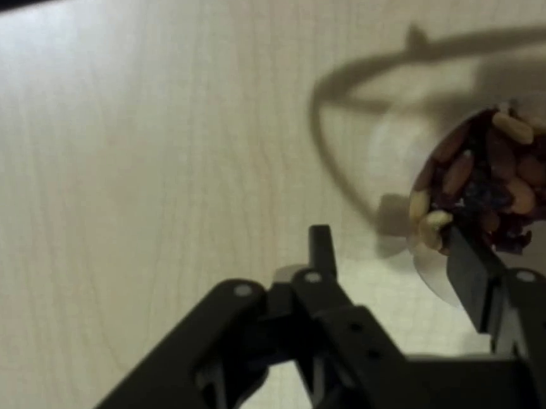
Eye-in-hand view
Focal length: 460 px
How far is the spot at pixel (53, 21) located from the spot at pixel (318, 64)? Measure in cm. 12.3 centimetres
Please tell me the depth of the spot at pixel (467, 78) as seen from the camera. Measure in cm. It's 22.1 centimetres away.
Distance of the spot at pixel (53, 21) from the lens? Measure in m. Its depth is about 0.223 metres.
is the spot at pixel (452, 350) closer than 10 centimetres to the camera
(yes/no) no
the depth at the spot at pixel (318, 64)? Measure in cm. Maybe 22.3 centimetres.
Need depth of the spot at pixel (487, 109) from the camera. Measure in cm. Around 22.1 centimetres.
